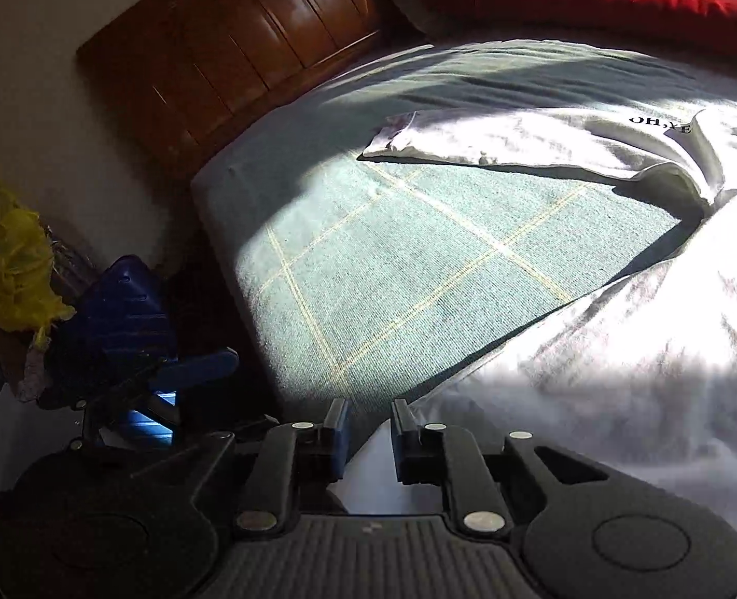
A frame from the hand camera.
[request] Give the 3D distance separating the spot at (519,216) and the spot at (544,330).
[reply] About 11.0 cm apart.
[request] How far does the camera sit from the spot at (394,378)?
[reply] It's roughly 23.5 cm from the lens.
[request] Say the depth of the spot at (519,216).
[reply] 27.9 cm, roughly.
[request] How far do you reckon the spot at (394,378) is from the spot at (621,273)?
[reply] Straight line: 16.1 cm.
